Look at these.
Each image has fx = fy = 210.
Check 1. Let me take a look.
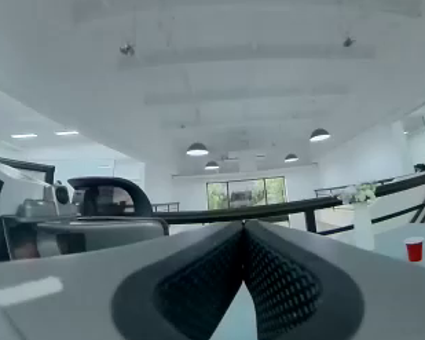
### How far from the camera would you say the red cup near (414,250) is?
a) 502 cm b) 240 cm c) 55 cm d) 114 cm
c) 55 cm

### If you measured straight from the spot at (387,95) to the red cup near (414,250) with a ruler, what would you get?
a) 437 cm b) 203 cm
a) 437 cm

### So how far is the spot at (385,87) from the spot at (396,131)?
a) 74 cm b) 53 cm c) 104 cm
c) 104 cm

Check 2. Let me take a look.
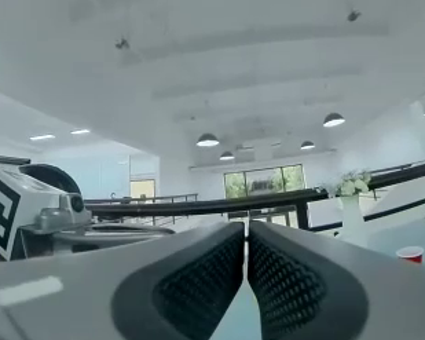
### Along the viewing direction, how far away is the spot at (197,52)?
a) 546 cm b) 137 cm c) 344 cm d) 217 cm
c) 344 cm

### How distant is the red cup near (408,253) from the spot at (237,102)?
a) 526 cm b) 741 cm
a) 526 cm

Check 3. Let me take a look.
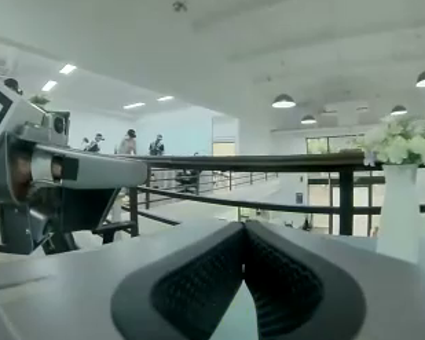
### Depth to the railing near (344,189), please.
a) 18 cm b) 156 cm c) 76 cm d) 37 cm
c) 76 cm

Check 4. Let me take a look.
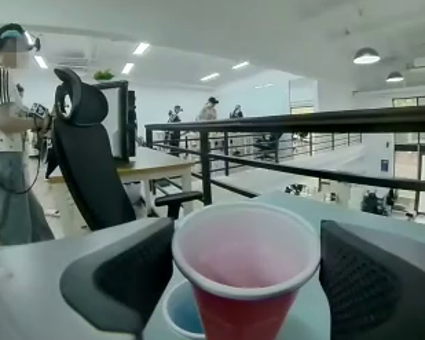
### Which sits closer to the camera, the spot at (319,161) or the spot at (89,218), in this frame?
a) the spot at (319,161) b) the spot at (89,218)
b) the spot at (89,218)

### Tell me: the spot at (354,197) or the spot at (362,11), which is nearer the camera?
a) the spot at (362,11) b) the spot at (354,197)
a) the spot at (362,11)

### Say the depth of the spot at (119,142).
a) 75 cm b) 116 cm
b) 116 cm

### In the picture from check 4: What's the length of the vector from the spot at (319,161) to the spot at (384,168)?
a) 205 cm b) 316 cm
b) 316 cm

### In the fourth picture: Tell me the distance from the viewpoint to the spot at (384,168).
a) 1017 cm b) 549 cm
b) 549 cm

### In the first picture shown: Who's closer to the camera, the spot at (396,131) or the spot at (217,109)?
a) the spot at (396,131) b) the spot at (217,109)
a) the spot at (396,131)

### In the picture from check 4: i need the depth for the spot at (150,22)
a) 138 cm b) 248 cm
b) 248 cm

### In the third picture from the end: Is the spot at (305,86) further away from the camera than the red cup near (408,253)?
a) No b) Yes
b) Yes

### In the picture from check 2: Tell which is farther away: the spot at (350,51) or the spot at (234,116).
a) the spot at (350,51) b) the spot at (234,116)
b) the spot at (234,116)

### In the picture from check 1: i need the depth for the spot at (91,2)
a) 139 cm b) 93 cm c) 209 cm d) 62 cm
c) 209 cm

